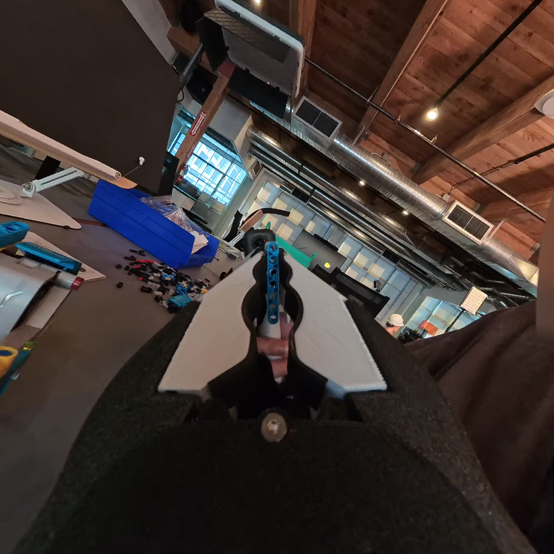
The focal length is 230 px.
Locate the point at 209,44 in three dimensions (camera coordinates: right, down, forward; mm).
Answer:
(-206, -714, 713)

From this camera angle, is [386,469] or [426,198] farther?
[426,198]

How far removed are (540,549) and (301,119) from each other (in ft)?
12.996

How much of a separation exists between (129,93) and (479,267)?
612.4 cm

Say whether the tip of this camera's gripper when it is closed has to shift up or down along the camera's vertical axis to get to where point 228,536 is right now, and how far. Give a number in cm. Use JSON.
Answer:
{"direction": "down", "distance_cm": 5.7}

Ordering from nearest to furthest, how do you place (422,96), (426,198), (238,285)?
(238,285) < (422,96) < (426,198)

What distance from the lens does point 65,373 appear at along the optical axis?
199mm

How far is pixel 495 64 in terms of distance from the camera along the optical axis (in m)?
2.159

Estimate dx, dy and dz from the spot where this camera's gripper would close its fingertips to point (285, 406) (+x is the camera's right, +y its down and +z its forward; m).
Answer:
(0.009, 0.152, 0.094)

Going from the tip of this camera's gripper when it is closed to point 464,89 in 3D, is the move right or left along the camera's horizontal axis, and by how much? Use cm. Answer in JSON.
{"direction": "right", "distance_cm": 200.8}

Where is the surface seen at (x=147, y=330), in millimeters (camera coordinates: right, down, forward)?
(-176, 72, 316)

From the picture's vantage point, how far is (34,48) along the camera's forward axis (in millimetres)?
312

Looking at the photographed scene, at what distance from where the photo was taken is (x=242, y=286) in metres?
0.102

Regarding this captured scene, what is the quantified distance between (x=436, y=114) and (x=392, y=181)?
0.882 meters

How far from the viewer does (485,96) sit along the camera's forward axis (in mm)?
2437

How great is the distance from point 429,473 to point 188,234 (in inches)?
23.40

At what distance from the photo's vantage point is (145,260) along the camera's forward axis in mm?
524

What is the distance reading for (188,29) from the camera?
12.831 ft

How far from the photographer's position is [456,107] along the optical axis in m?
2.696

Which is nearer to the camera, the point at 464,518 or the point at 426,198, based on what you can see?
the point at 464,518

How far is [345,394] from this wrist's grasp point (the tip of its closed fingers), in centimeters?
10.3

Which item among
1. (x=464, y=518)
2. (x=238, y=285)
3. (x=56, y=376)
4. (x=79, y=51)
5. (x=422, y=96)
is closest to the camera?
(x=464, y=518)

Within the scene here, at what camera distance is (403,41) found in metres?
2.395

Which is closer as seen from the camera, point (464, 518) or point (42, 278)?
point (464, 518)

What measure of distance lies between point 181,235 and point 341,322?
0.561 metres

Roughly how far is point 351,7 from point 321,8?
384 millimetres

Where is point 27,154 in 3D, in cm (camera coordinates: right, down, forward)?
(-343.7, -168.6, 320.6)
